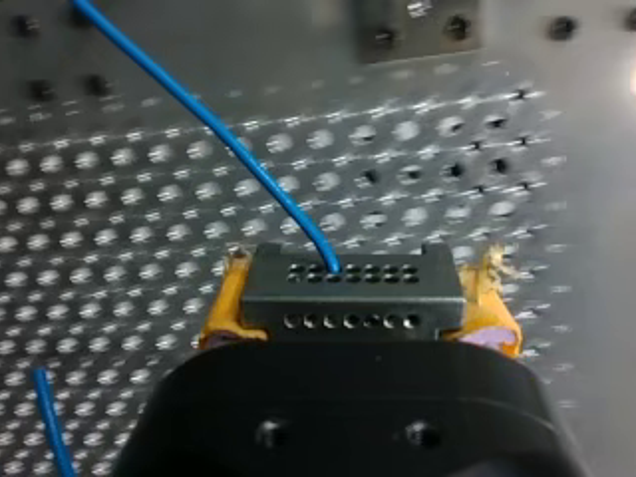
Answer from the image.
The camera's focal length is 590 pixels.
> depth of the perforated counter at pixel (80, 247)
(in cm) Number only.
32.4
> Depth reading at the small bolted plate at pixel (418, 24) (cm)? Number only.
25.3
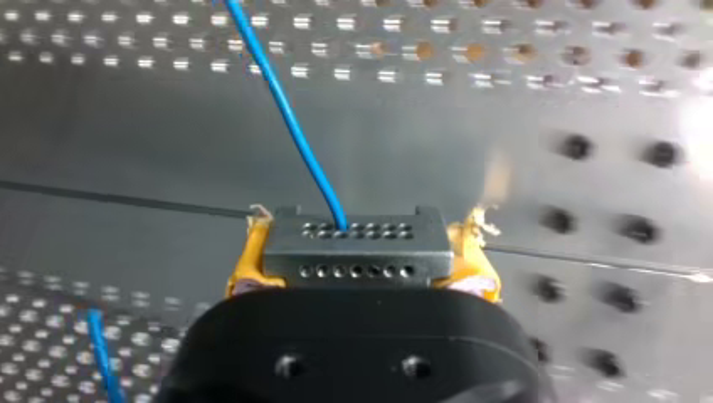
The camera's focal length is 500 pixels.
> depth of the grey perforated connector at pixel (359, 252)
(in cm) Number only.
11.4
> Depth reading at the point at (412, 54) (cm)? Number only.
21.0
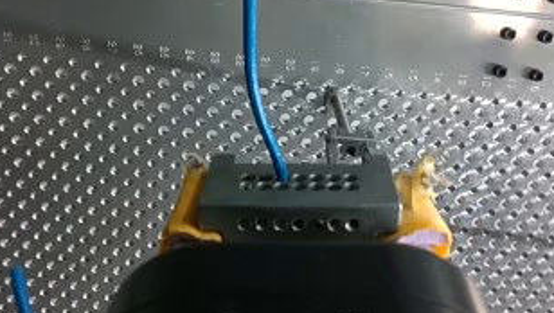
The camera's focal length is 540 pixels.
> depth of the point at (9, 258)
(in cm) Number only.
50.3
> Depth reading at the connector at pixel (277, 202) (cm)? Number only.
11.6
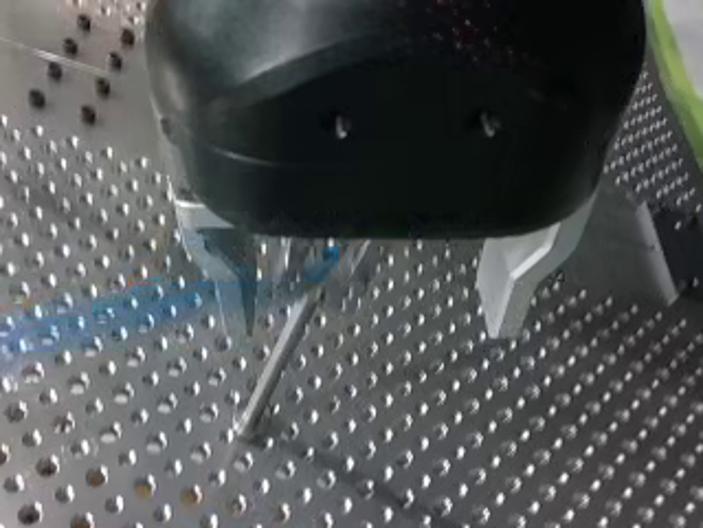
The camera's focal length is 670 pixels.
> depth of the thin post at pixel (286, 342)
(in cm) Number only.
26.2
> Depth reading at the point at (442, 447) (cm)? Number only.
34.5
